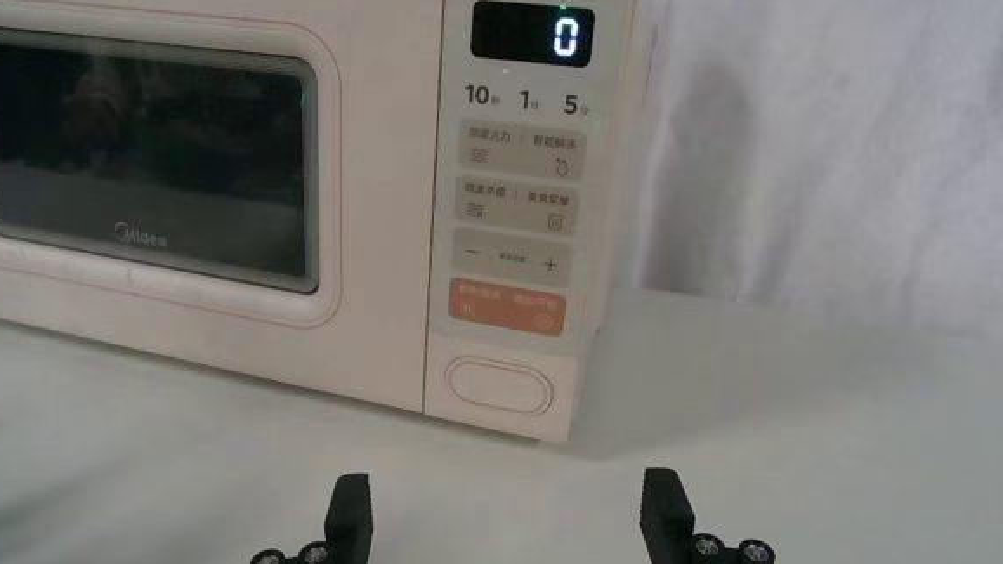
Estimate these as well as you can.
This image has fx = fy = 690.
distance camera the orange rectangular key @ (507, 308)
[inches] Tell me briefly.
13.4 in.
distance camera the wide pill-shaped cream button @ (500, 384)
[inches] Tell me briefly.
14.1 in.
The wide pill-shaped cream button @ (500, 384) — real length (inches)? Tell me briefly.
2.3 in.
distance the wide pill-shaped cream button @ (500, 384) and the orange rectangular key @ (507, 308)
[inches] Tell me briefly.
About 1.8 in, straight-line.
